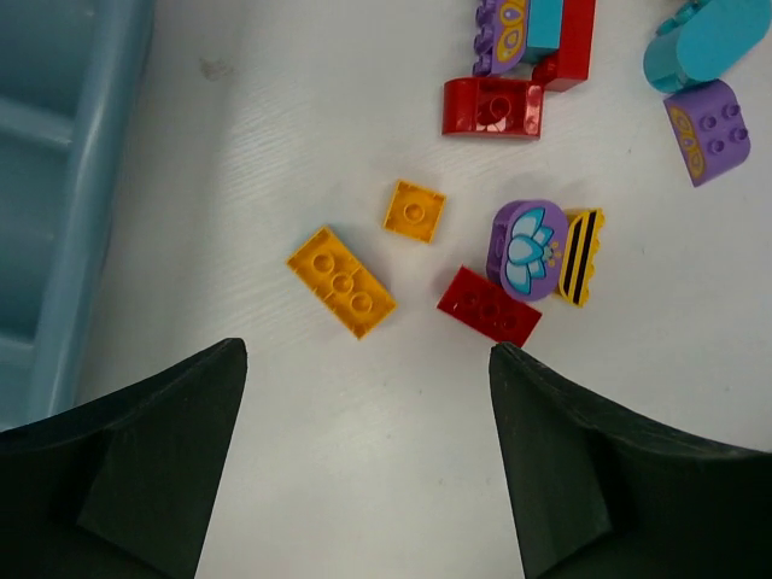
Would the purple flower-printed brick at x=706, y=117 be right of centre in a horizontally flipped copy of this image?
No

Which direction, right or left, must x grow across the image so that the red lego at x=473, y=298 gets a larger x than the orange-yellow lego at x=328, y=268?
Right

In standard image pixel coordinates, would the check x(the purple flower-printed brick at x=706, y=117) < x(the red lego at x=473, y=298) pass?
No

